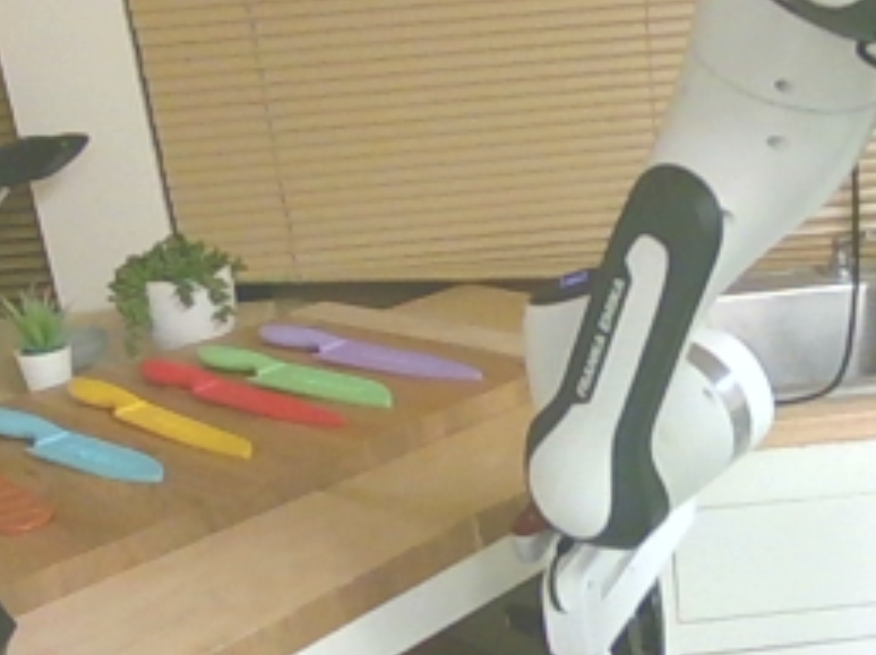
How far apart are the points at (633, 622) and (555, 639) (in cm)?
9.0
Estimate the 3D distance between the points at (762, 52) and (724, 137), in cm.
4.9
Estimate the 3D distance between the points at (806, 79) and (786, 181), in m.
0.056
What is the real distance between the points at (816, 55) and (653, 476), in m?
0.262
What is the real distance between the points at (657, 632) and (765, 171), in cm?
46.8
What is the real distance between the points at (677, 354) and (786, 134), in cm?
13.3
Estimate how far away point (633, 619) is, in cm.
102.0
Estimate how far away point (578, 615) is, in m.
0.932
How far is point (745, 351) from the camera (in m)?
0.876
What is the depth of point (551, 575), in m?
0.919
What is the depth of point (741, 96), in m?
0.680
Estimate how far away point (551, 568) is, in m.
0.919
